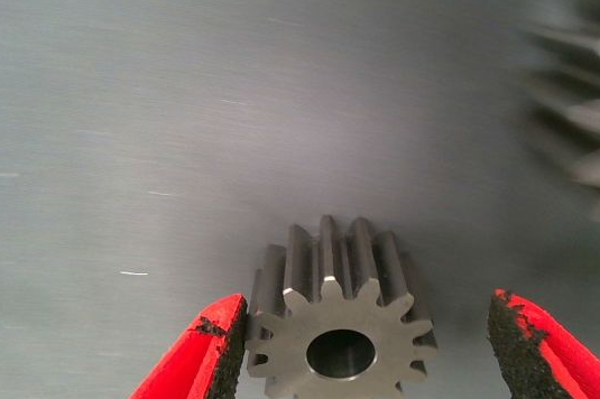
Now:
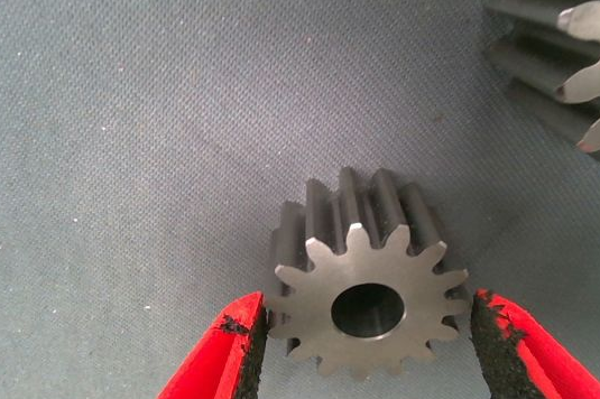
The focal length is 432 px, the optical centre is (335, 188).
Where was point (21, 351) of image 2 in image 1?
[79, 383]
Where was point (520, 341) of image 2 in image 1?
on the gripper
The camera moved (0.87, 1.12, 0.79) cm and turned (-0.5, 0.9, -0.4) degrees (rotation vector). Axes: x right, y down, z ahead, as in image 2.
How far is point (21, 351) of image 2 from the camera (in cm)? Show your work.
In image 1: (79, 383)
Lens distortion: small
Without the rotation = (79, 383) rotated by (0.5, -0.9, 0.4) degrees = (69, 378)
Shift in x = 69 - 21 = 48 px
Pixels from centre = 69 - 335 = -266 px
Depth = (focal length * move right - pixels from centre * move ahead) / shift = (432 * 0.87 - (-266) * 0.79) / 48 = (375.84 - (-210.14)) / 48 = 585.98 / 48 = 12.2 cm
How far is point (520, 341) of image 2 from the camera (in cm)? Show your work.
In image 1: it moves with the camera, so can't triangulate
Estimated depth ≈ 7.5 cm
